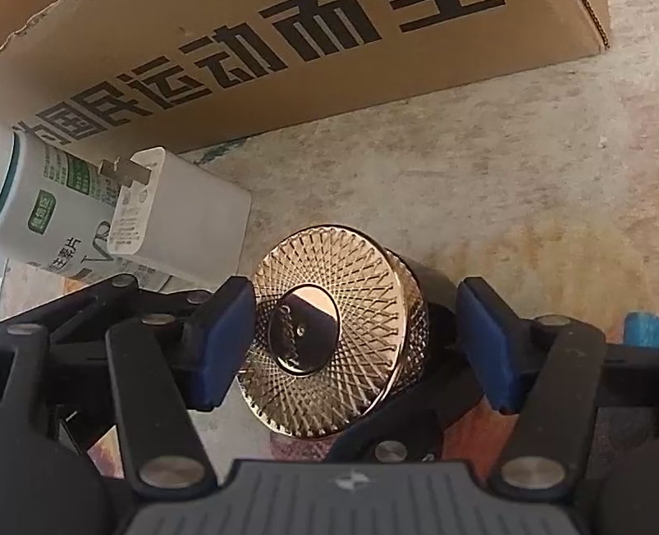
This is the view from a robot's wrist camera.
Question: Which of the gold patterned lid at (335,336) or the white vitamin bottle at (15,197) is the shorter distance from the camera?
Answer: gold patterned lid

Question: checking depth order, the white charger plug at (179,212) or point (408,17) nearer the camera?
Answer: point (408,17)

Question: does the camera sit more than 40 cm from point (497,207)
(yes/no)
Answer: no

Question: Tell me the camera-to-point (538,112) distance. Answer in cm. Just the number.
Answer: 18.1

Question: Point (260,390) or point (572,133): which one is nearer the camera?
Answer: point (260,390)

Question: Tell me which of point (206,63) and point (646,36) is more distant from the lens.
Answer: point (206,63)

